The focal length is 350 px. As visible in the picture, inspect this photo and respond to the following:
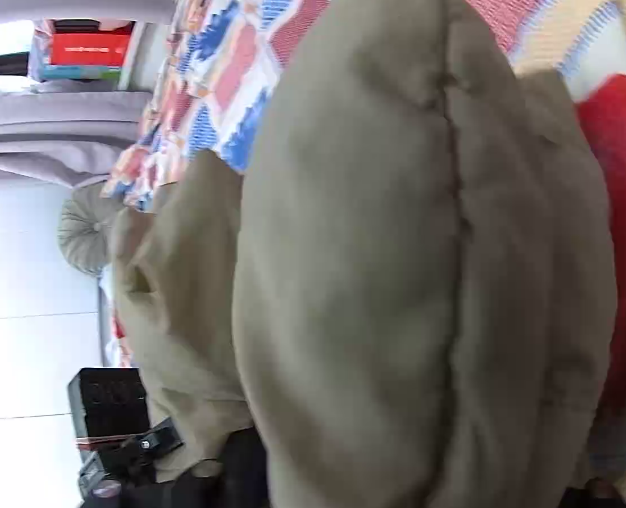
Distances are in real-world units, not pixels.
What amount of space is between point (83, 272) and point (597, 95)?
143.4 centimetres

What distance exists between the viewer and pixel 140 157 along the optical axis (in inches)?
37.07

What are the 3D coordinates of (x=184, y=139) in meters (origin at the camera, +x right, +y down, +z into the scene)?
(-0.238, -0.218, 0.599)

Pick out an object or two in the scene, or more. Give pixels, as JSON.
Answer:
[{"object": "jacket", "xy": [418, 278]}]

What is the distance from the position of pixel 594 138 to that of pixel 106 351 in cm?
134.9

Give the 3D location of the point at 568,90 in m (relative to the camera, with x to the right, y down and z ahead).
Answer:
(0.079, -0.059, 0.083)

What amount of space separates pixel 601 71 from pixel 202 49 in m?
0.606

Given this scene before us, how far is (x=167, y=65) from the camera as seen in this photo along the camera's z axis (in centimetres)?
72.8

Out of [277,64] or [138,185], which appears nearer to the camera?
[277,64]

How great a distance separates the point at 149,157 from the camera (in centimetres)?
82.6

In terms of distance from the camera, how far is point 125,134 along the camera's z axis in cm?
115.6

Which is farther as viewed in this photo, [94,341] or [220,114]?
[94,341]

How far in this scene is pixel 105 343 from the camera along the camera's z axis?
112.3cm

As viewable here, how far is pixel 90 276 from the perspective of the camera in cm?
116.8

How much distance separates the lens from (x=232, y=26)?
0.450 metres

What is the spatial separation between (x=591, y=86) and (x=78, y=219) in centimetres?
142.8

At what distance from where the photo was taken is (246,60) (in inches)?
16.06

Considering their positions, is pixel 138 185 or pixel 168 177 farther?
pixel 138 185
